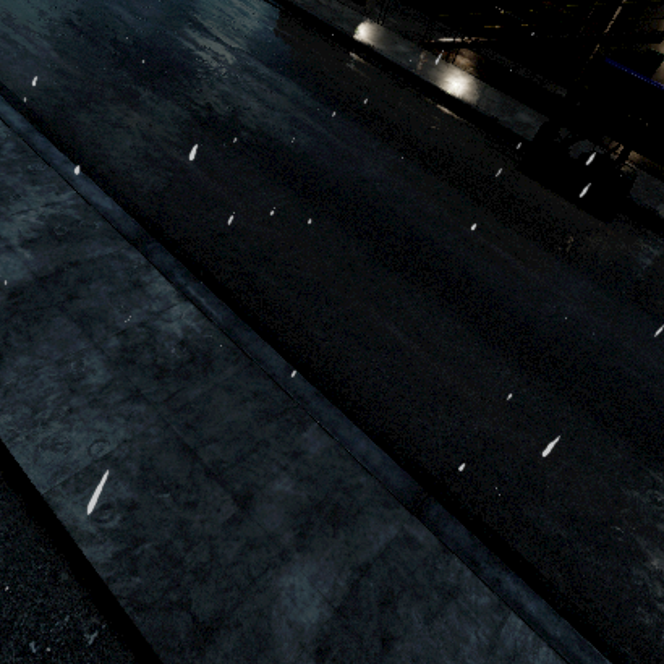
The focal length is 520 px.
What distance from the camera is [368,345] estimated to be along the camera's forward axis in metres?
7.48

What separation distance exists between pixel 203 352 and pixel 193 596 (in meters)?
2.62

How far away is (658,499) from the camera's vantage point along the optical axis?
702 cm

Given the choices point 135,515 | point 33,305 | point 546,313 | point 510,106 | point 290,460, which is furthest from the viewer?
point 510,106

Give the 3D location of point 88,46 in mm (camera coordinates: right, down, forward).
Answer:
(-5556, -6555, 11415)

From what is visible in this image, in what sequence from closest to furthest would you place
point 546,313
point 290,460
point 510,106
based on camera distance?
point 290,460 → point 546,313 → point 510,106

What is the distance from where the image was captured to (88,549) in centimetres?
464

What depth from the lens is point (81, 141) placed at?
29.2 feet

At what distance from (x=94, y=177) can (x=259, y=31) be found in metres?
9.75

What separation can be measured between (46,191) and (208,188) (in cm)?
253

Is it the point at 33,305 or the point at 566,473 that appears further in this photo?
the point at 566,473

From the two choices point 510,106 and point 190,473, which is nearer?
point 190,473

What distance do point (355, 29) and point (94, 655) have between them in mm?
18335

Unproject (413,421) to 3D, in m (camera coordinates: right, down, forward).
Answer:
(1.06, 1.12, 6.79)

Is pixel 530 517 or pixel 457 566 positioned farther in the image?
pixel 530 517

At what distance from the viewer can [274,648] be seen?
14.9ft

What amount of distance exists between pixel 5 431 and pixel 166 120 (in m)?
7.24

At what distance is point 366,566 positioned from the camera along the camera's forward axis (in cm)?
516

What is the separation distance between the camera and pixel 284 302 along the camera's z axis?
300 inches

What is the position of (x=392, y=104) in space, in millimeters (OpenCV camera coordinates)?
(1715, -6456, 14003)

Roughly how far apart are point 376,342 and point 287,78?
9.12 m

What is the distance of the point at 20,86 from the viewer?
955cm

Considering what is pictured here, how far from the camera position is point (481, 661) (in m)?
4.88
